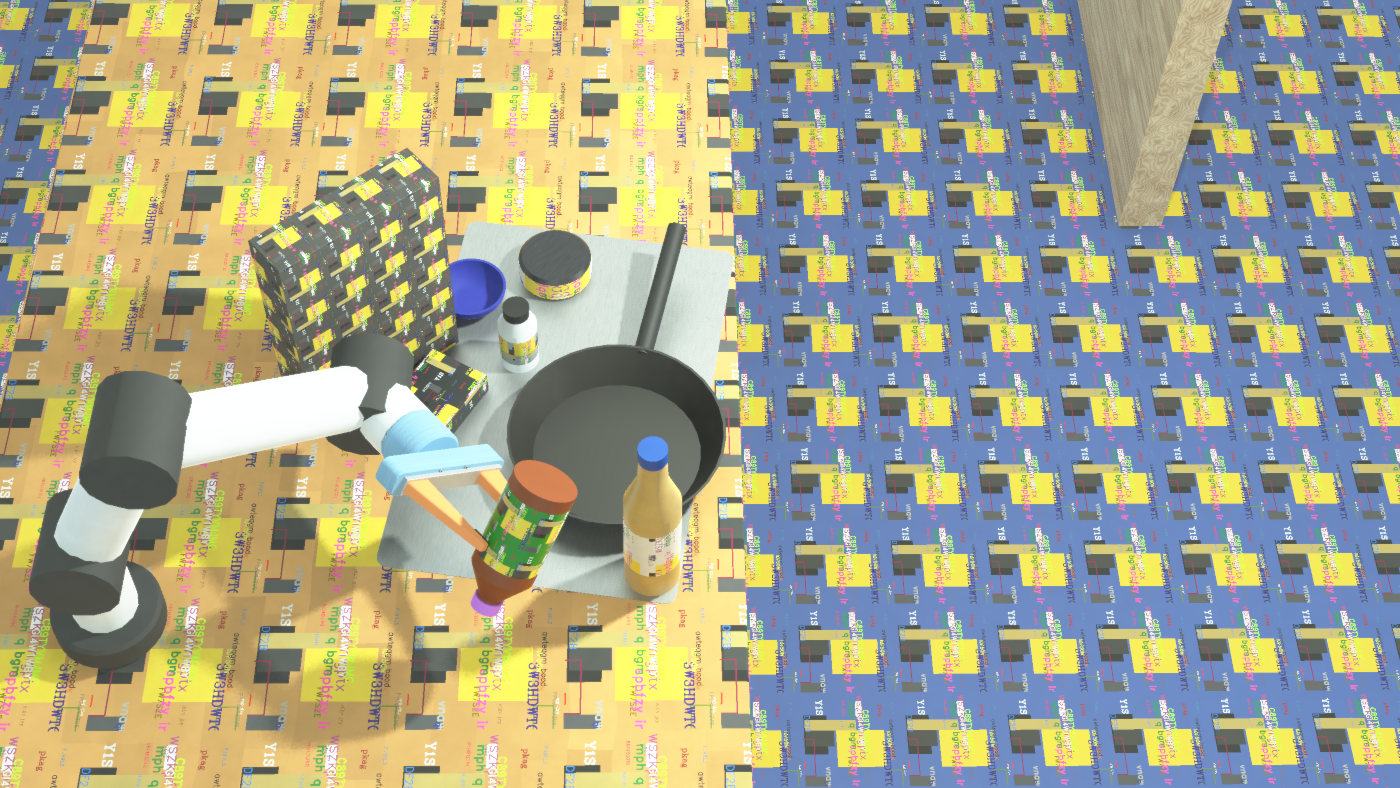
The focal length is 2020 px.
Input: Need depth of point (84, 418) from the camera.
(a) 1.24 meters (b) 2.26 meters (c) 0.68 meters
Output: (b)
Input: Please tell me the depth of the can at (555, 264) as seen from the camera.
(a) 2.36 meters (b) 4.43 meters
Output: (a)
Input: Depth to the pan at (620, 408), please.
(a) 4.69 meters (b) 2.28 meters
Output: (b)
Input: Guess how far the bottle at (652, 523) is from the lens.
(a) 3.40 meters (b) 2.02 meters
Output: (b)
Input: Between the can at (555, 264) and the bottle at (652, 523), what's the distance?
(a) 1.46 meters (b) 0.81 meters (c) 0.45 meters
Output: (c)
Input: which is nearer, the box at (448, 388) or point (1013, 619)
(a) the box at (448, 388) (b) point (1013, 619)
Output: (a)
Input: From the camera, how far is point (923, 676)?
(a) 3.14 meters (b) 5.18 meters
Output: (a)
